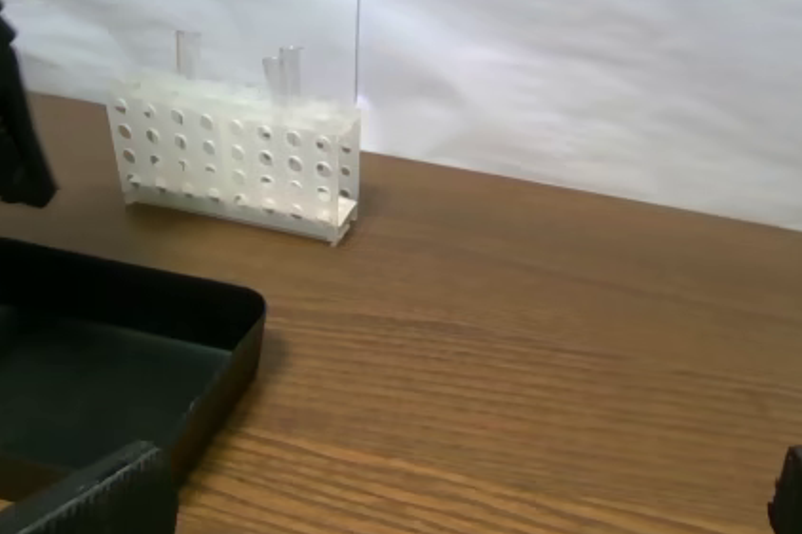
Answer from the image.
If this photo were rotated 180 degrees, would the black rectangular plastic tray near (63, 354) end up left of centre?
No.
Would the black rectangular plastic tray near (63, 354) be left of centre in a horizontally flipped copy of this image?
No.
